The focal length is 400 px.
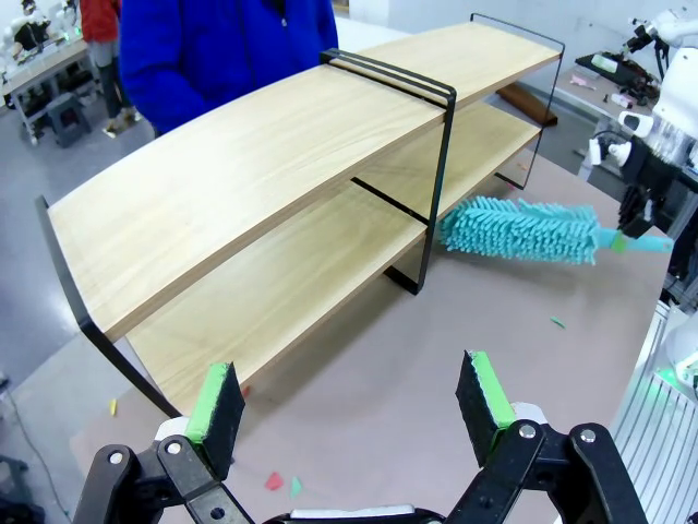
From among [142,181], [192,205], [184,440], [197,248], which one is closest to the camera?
[184,440]

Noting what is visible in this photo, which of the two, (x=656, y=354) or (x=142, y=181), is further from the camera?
(x=656, y=354)

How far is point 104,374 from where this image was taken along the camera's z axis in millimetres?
1461

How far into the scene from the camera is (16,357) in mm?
1495

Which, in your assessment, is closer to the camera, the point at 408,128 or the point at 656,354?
the point at 408,128

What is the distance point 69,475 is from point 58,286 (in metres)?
1.081

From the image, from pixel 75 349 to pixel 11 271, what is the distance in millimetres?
987

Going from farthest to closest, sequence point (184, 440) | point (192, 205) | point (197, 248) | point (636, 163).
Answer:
1. point (636, 163)
2. point (192, 205)
3. point (197, 248)
4. point (184, 440)

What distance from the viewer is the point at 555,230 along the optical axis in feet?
1.852

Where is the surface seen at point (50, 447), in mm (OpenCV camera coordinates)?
(-1295, 778, 1237)

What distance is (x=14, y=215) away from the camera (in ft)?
7.262

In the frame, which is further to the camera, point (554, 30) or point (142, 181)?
point (554, 30)

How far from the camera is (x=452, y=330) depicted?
0.619 metres

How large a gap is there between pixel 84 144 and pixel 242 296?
3.323 metres

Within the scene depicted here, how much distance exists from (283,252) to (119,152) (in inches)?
111.15

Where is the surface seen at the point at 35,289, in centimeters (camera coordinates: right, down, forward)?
(-181.4, 12.8, 177.8)

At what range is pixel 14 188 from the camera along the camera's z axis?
2.436 m

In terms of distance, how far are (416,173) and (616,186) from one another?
7.858 feet

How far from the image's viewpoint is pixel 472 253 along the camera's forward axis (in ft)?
2.373

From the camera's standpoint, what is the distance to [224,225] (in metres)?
0.292

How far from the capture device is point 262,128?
0.383m

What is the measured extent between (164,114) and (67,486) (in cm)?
151.5

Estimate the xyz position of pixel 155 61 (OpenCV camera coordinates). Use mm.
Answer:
(-340, -362, 572)
